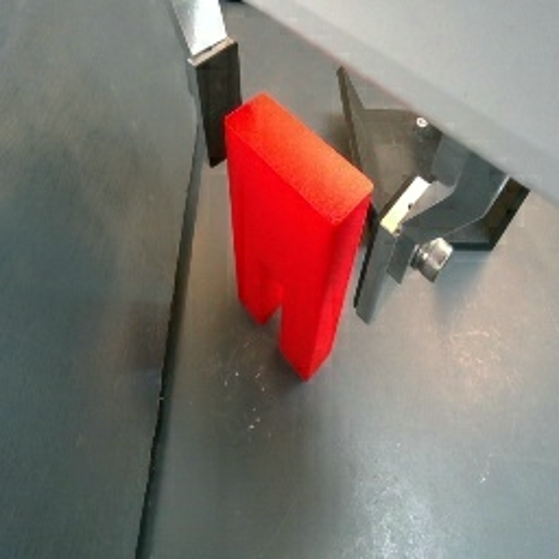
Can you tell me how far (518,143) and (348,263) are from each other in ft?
0.301

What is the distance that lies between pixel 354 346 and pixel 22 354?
0.171 m

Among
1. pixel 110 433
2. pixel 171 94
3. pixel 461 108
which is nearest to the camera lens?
pixel 461 108

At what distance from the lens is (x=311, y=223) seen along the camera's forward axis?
128 mm

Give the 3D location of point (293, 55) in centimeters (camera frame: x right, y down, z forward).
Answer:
(2.2, -17.9, 36.1)

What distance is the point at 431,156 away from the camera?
0.924ft

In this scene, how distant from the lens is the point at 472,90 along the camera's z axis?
6.2 centimetres

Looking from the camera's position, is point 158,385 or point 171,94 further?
point 171,94

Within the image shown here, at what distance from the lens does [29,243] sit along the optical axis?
0.158m

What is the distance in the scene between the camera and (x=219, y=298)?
8.84 inches

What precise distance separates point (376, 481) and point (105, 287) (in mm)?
162

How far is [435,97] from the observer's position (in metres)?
0.068

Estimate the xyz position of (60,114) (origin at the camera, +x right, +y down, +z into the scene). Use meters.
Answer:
(-0.121, -0.070, 0.192)

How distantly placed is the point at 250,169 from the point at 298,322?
0.204ft

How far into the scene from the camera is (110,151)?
210mm

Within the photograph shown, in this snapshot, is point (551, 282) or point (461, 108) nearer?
point (461, 108)

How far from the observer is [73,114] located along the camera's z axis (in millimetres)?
199

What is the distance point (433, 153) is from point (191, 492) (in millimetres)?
262

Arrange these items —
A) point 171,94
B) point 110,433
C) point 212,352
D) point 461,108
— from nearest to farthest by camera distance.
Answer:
point 461,108 < point 110,433 < point 212,352 < point 171,94

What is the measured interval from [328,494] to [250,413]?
0.052m

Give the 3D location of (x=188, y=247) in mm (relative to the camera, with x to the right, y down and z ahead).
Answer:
(-60, -17, 243)

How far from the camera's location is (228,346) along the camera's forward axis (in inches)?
8.24

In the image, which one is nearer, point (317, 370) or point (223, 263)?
point (317, 370)
